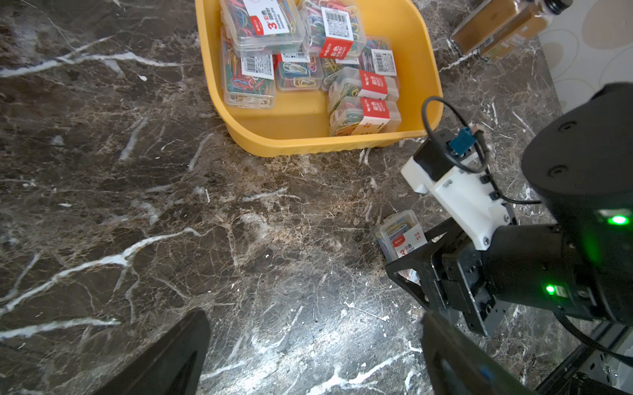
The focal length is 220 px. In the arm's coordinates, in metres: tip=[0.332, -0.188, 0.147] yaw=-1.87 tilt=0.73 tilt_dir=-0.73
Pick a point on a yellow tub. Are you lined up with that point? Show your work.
Yellow tub: at (286, 129)
Spot straight below the gripper: (266, 276)
Error right in the picture ≈ 0.017 m
Error up in the picture ≈ 0.146 m
Picture right, in the arm's axes = (cos(yaw), sin(yaw)) = (cos(-1.87), sin(-1.87)) = (-0.295, -0.956)
Picture up, in the arm's axes = (-sin(yaw), cos(yaw)) = (0.956, -0.295)
Move = error right × picture right + error up × picture up = 0.017 × (-0.295, -0.956) + 0.146 × (0.956, -0.295) = (0.135, -0.059) m
Goal = tip + move = (0.332, -0.188) + (0.135, -0.059) = (0.467, -0.247) m
Distance to move = √(0.135² + (-0.059)²) = 0.147 m
Lined up (within 0.02 m)? 0.147 ≥ 0.02, so no
